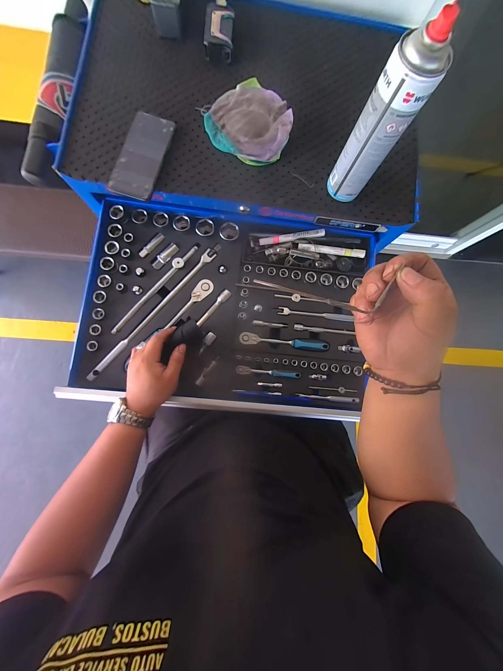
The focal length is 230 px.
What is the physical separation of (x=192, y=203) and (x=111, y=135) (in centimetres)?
17.1

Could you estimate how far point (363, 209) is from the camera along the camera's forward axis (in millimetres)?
440

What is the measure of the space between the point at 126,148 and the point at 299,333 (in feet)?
1.542

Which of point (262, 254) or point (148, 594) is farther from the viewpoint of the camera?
point (262, 254)

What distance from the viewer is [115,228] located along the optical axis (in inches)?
18.51

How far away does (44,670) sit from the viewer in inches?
6.09

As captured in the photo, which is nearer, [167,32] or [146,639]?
[146,639]

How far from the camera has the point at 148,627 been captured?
168 millimetres

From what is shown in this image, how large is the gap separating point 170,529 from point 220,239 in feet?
1.581

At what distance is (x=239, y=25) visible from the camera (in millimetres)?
440

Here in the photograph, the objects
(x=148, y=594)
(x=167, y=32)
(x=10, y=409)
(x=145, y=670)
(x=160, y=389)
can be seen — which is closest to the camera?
(x=145, y=670)

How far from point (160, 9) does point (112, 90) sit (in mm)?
165

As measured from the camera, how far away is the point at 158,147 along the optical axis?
16.29 inches

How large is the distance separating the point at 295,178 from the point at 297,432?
497 mm

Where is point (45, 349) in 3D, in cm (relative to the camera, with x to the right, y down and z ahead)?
(-118.7, 7.8, 130.7)

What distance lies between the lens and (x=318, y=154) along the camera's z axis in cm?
44.6

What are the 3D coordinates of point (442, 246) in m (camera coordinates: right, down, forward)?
(1.162, -0.543, 1.379)

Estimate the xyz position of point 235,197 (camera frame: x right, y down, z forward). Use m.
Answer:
(-0.029, -0.256, 0.423)

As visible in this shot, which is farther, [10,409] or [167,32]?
[10,409]

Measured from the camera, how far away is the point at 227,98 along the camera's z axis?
435mm

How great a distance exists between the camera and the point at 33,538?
0.945ft

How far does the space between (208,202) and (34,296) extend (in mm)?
1498

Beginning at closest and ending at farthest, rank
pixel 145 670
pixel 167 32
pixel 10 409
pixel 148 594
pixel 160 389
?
1. pixel 145 670
2. pixel 148 594
3. pixel 160 389
4. pixel 167 32
5. pixel 10 409
